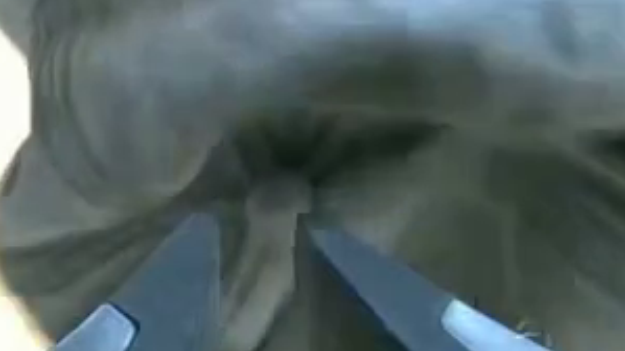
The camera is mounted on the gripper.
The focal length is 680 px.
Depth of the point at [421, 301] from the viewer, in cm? 7.9
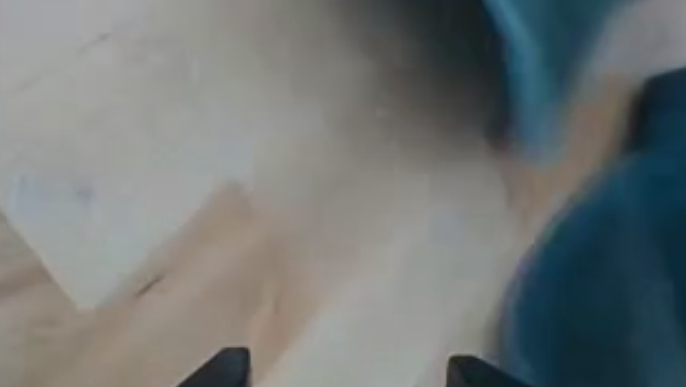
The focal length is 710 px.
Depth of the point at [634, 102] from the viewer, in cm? 31.4
